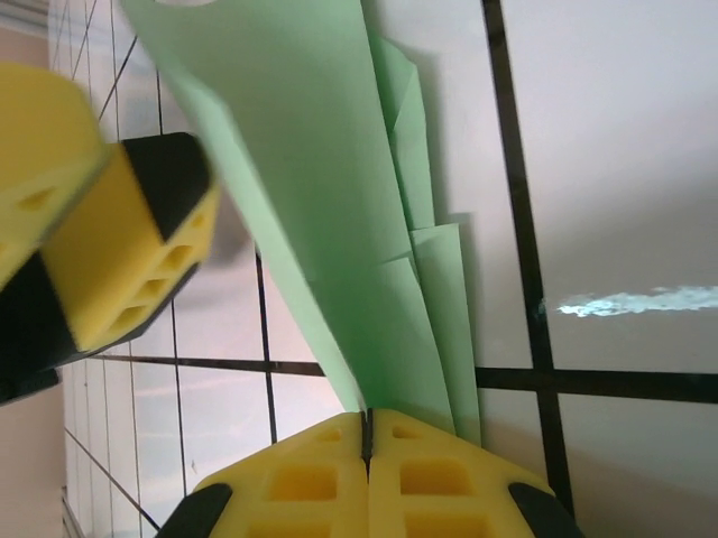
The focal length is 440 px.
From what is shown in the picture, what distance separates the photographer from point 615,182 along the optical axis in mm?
67

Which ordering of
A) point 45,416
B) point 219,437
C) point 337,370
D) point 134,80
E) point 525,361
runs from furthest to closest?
point 45,416
point 134,80
point 219,437
point 337,370
point 525,361

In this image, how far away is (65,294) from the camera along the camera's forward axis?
0.118 metres

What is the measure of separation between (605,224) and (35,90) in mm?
91

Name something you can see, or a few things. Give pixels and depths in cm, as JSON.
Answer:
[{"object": "plane", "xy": [338, 202], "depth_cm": 10.2}]

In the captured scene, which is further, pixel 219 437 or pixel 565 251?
pixel 219 437

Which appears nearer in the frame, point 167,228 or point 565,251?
point 565,251

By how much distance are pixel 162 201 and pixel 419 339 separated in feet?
0.234

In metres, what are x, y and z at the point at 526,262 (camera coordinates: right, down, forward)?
(0.030, -0.002, 0.078)

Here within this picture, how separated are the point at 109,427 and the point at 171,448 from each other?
176mm

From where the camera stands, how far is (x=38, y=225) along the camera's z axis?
0.072 meters

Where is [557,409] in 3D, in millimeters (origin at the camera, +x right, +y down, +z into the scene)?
(34, 23, 75)

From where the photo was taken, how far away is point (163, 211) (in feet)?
0.360

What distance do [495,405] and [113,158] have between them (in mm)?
107

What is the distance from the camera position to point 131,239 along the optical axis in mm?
112

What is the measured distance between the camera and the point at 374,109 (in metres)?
0.098

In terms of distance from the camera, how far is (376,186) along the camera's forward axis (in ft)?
0.320

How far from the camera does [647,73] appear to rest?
6.3 cm
